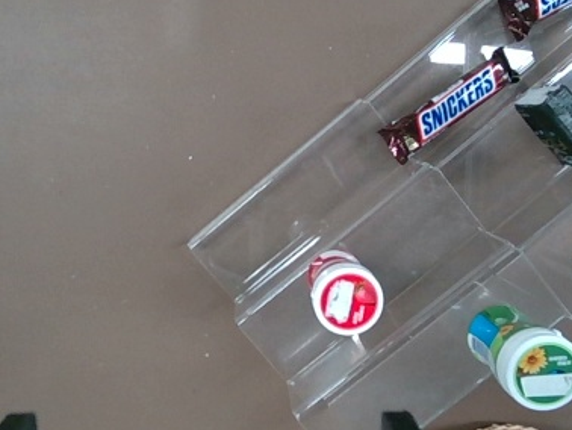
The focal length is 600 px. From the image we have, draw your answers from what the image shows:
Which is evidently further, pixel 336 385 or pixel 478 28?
pixel 478 28

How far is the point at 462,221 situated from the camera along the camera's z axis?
0.61m

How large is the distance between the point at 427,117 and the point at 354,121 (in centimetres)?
9.1

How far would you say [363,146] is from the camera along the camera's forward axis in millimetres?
603

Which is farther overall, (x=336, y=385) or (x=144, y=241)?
(x=144, y=241)

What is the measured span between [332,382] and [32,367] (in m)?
0.32

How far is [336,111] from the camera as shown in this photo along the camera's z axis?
0.60 meters

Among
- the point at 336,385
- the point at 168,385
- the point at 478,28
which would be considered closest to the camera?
the point at 336,385

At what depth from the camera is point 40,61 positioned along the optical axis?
0.58m

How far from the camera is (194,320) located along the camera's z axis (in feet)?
2.04

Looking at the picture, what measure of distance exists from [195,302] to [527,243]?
319 millimetres

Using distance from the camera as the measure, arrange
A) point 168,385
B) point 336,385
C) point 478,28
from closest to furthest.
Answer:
point 336,385 < point 478,28 < point 168,385

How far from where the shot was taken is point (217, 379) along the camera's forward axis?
0.63 meters

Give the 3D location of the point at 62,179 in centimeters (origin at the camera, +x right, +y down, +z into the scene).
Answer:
(-22.8, -3.6, 60.1)

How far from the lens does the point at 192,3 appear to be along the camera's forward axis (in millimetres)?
582

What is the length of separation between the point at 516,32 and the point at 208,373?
0.45 m

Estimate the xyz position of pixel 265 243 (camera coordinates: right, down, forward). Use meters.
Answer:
(-0.021, 0.028, 0.612)

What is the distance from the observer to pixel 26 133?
59.4 centimetres

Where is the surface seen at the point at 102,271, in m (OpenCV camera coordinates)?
(-0.191, 0.059, 0.614)

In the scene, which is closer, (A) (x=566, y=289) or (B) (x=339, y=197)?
(A) (x=566, y=289)

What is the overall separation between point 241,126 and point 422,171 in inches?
7.26

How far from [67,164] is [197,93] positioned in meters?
0.15

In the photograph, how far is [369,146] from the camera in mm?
603
